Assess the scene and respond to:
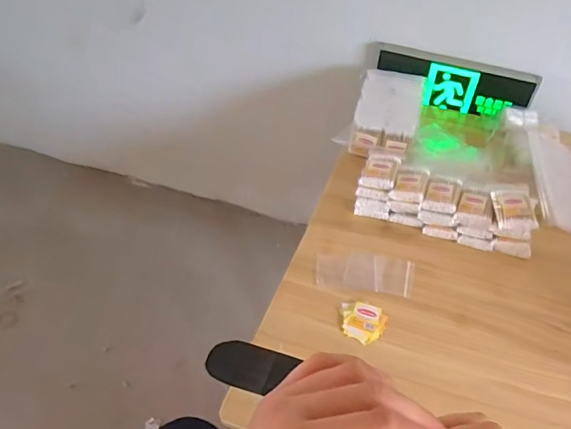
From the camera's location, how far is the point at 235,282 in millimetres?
1381

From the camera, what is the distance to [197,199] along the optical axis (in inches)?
57.24

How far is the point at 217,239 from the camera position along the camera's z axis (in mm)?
1424

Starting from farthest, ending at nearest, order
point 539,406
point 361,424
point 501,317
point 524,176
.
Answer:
point 524,176
point 501,317
point 539,406
point 361,424

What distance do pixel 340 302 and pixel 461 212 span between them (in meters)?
0.247

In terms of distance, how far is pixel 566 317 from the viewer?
66.1cm

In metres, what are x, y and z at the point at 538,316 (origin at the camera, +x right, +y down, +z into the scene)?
(0.369, 0.149, 0.661)

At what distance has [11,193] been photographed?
1363 mm

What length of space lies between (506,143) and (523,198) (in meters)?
0.205

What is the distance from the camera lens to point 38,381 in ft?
3.660

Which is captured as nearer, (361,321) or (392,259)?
(361,321)

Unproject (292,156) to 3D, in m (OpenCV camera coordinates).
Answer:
(0.026, -0.199, 1.651)

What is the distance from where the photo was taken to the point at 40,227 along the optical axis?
136.7 cm

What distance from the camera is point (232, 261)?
1403 mm

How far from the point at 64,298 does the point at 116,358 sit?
0.203 m

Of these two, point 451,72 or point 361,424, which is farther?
point 451,72

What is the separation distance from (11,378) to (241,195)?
2.744ft

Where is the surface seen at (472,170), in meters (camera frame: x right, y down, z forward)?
(0.344, -0.080, 0.848)

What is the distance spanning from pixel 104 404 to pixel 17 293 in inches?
15.18

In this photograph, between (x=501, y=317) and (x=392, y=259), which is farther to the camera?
(x=392, y=259)

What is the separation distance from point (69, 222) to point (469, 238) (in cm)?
109.5

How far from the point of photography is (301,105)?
1604 mm

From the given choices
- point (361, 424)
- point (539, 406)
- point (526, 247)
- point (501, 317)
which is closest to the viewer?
point (361, 424)
